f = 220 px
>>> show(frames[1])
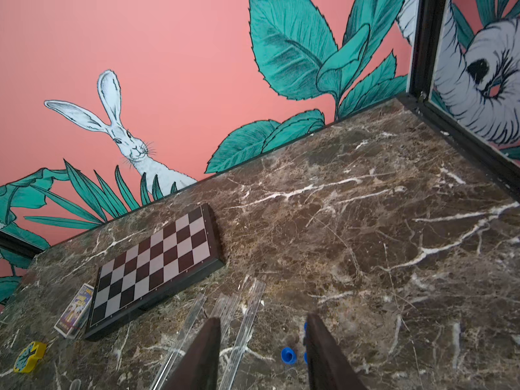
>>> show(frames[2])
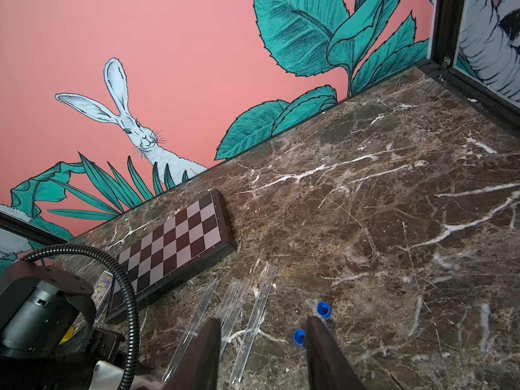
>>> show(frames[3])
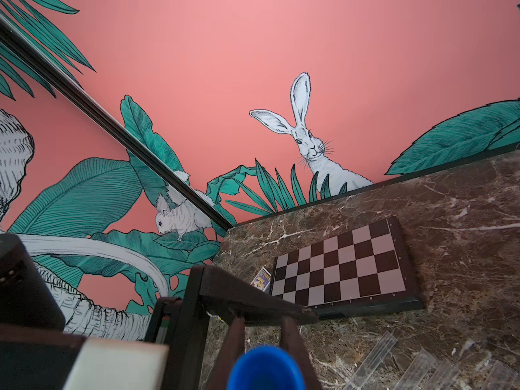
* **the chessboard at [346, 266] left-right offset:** right: 15.3 centimeters
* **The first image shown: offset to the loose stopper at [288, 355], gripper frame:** right: 3.4 centimeters, down: 19.4 centimeters and forward: 10.1 centimeters
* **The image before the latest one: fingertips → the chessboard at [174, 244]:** 38.3 centimeters
